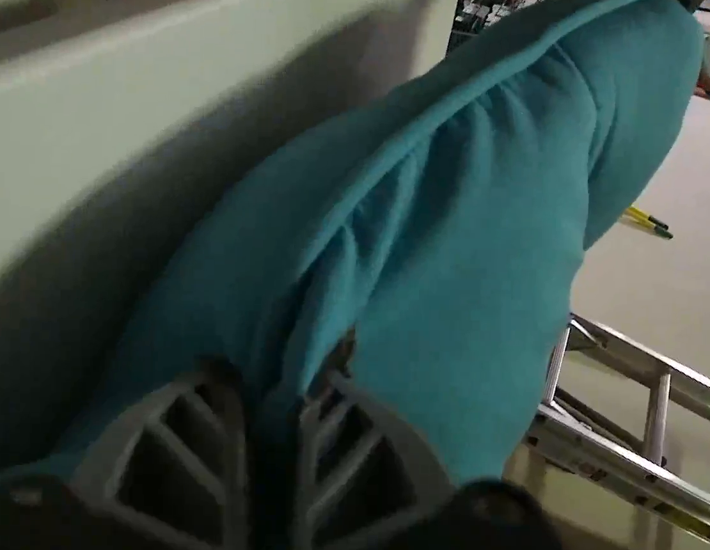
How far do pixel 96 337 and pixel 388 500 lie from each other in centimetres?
9.8

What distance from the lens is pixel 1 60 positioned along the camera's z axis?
0.102 meters

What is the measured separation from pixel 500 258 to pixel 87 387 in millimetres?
114

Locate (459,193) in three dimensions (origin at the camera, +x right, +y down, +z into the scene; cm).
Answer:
(2.7, -2.0, 15.8)

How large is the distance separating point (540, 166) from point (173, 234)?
0.346 feet

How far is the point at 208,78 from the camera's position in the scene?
0.161 metres

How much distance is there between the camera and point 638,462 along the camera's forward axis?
1529 millimetres

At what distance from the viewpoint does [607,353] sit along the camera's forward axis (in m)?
1.797

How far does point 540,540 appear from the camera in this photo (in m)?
0.075

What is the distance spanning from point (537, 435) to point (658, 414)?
1.224 ft

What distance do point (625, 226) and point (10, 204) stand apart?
2708mm

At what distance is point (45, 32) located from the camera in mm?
115

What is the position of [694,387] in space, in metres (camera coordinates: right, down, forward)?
(0.942, 0.318, 1.769)

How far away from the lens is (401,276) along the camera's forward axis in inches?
5.82

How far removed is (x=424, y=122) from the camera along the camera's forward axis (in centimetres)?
15.1

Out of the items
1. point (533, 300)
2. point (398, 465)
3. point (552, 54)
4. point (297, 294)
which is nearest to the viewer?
point (398, 465)

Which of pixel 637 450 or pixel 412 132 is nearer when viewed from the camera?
pixel 412 132

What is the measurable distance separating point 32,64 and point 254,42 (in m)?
0.082

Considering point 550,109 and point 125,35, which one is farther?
point 550,109

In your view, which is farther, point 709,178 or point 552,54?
point 709,178

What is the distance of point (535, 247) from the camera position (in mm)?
176

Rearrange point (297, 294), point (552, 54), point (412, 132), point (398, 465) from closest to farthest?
point (398, 465)
point (297, 294)
point (412, 132)
point (552, 54)

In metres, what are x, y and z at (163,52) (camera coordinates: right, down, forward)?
(-0.045, -0.053, 0.139)
